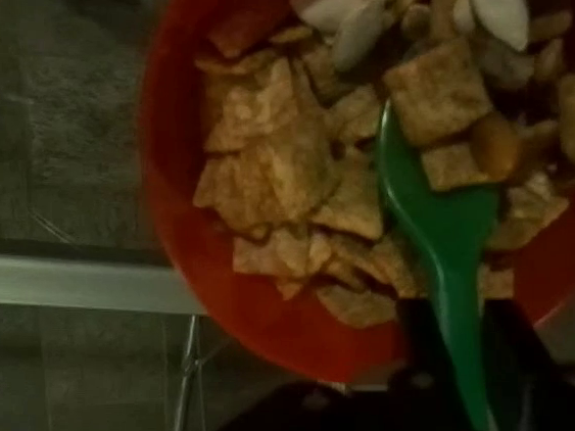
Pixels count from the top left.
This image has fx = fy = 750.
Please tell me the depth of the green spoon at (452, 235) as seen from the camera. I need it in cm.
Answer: The green spoon at (452, 235) sits 16.1 centimeters from the camera.
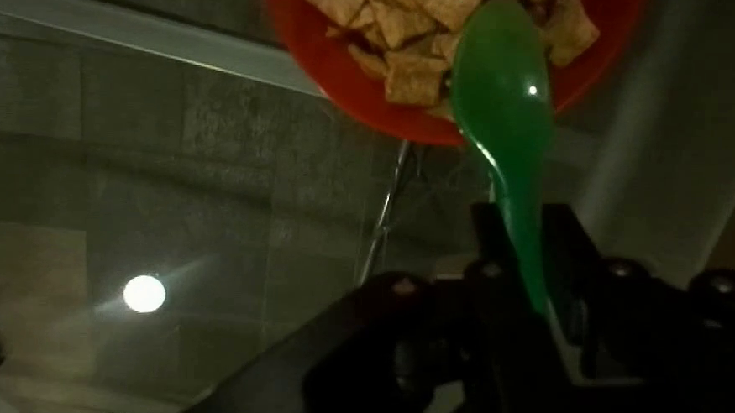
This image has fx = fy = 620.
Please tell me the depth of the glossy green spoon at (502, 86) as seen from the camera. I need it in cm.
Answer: The glossy green spoon at (502, 86) sits 16.4 centimeters from the camera.
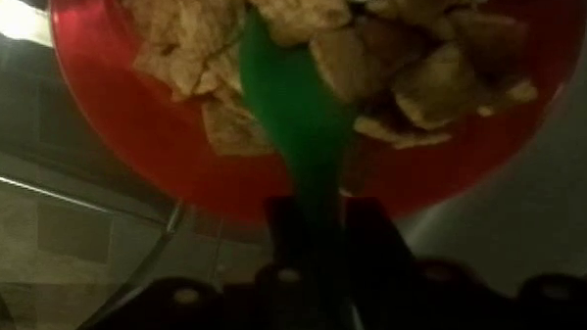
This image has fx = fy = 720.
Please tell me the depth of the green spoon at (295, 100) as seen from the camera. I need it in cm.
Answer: The green spoon at (295, 100) sits 17.2 centimeters from the camera.
